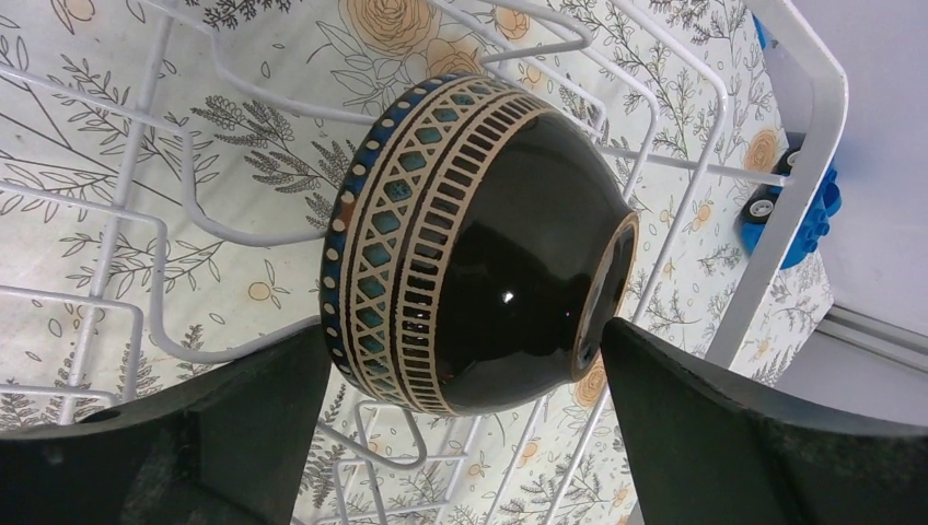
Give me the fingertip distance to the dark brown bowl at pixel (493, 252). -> 4.5 cm
